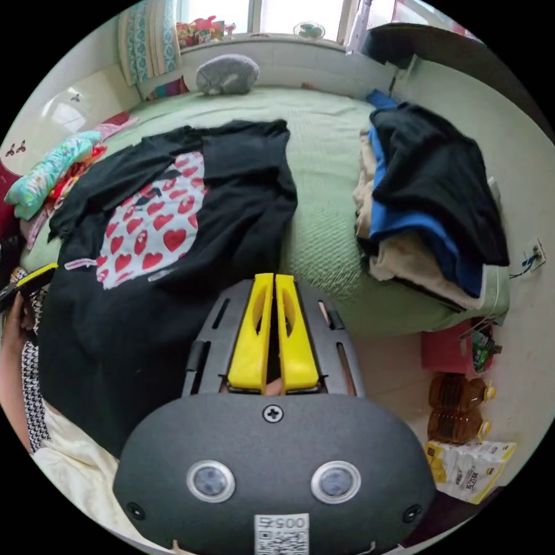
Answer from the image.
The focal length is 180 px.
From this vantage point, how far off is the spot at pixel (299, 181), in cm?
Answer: 28.5 centimetres
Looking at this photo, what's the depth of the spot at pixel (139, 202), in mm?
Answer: 267 millimetres
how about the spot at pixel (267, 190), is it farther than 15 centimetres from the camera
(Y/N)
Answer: Y
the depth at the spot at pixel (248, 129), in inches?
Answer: 14.0 inches
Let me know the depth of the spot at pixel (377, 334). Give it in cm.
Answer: 27.2 centimetres
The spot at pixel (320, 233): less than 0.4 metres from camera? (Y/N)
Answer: Y
